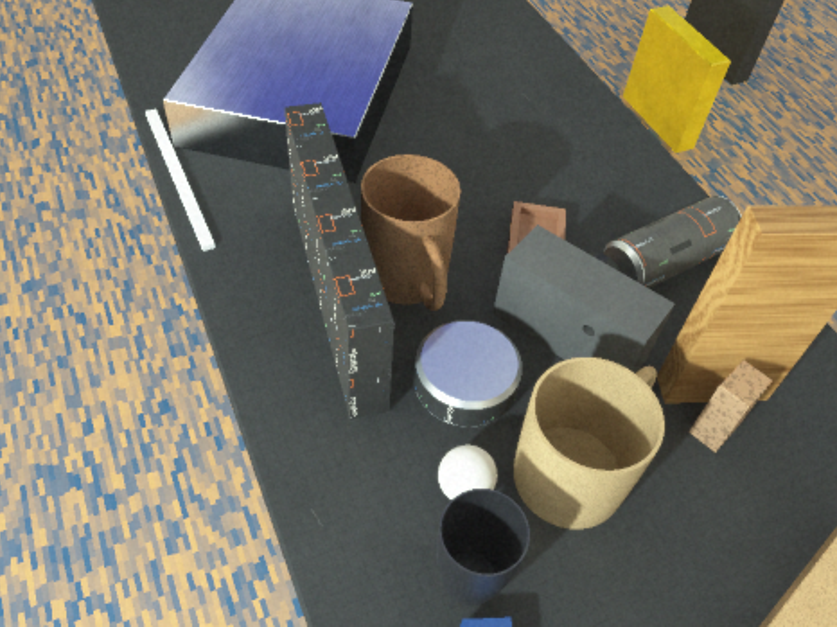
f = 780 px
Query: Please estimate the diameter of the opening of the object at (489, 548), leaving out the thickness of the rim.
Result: 5.3 cm
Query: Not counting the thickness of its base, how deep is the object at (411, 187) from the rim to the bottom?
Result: 10.1 cm
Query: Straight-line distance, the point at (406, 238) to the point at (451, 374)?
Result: 11.4 cm
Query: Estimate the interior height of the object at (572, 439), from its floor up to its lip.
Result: 9.0 cm
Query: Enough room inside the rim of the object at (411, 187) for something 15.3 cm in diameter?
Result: no
